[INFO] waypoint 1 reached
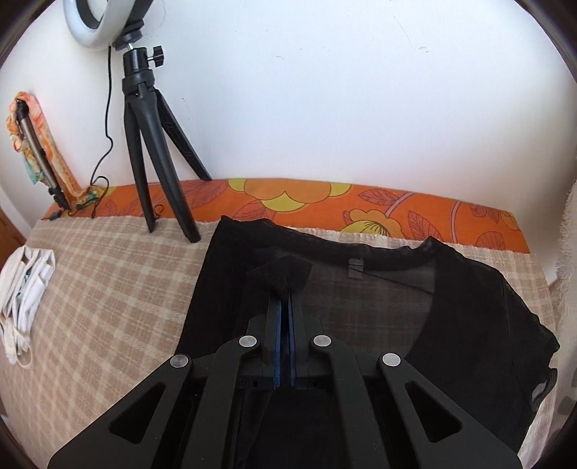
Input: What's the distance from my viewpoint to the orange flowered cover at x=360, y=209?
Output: 23.5cm
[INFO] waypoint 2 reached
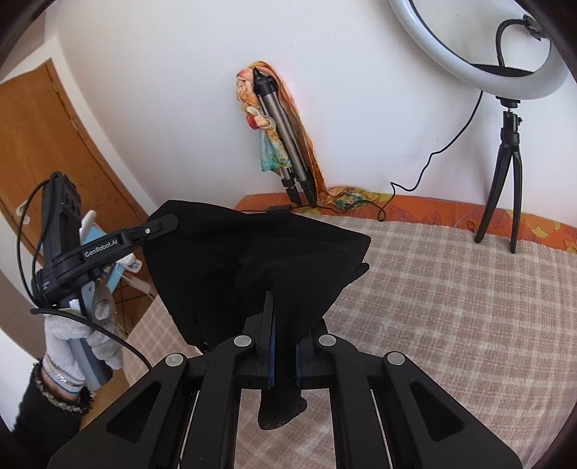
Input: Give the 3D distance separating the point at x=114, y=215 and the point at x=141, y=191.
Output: 29.1cm
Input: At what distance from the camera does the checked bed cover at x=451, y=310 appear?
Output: 21.5cm
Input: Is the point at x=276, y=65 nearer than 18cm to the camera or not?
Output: No
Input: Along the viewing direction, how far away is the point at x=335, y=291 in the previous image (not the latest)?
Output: 17.1cm
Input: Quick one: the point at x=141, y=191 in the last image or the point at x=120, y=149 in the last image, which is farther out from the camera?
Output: The point at x=141, y=191 in the last image
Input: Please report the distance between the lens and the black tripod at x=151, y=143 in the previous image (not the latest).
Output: 15.4cm
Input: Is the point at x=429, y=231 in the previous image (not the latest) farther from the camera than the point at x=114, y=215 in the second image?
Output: No
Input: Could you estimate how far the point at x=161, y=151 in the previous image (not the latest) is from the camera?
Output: 16.3cm
